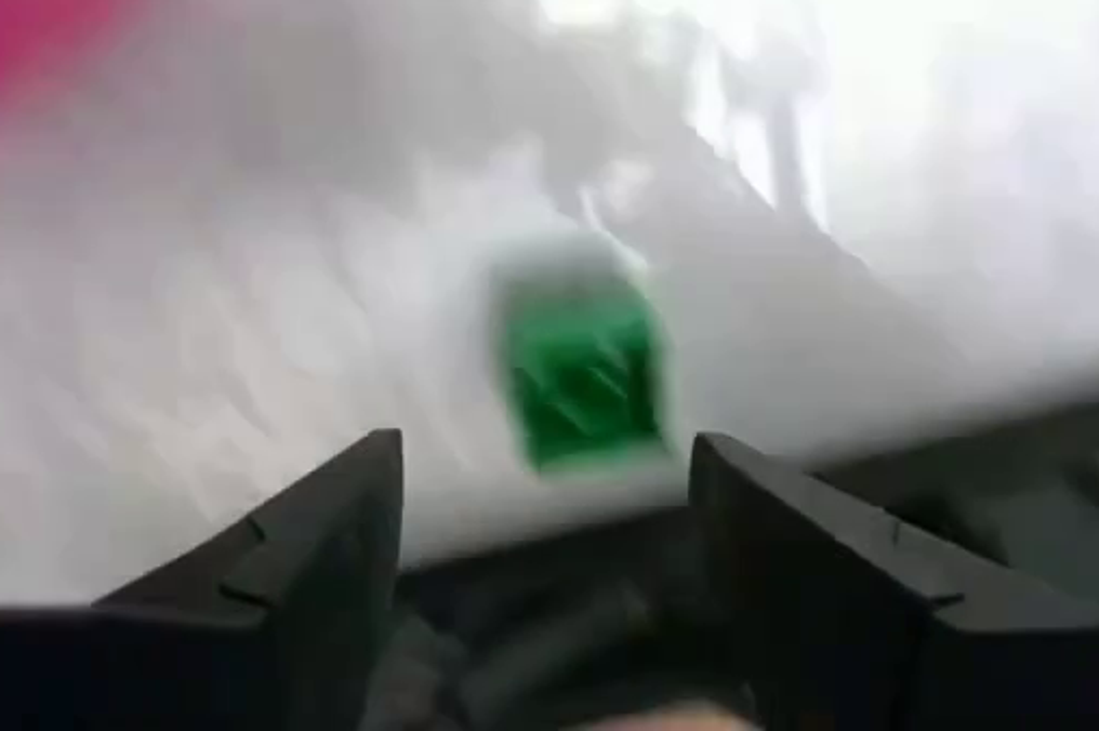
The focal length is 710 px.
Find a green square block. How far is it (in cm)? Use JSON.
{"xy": [578, 334], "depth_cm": 15.7}
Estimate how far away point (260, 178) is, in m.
0.154
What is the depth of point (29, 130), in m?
0.147
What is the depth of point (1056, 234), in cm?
16.9
